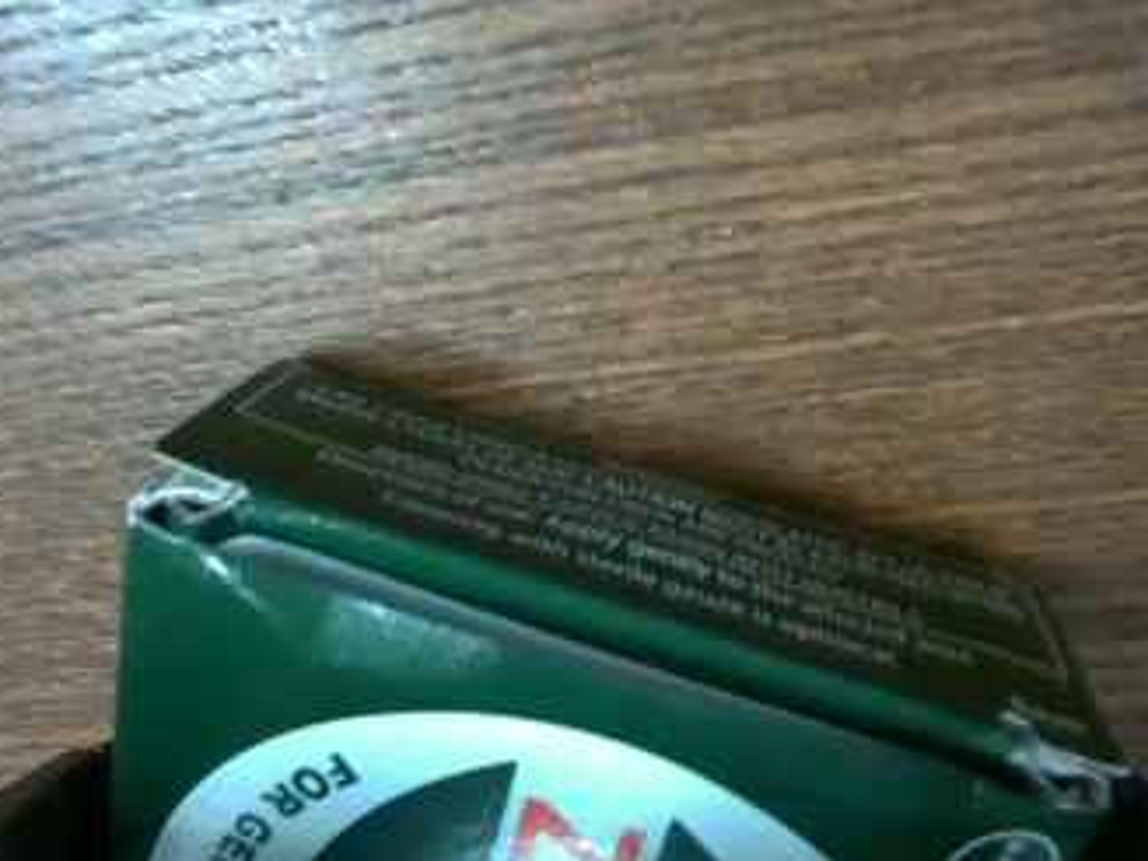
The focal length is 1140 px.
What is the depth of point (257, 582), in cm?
7.1
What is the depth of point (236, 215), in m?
0.09
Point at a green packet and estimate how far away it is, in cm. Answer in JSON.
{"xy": [610, 750], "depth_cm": 7.1}
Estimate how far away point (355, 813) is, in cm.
7.5
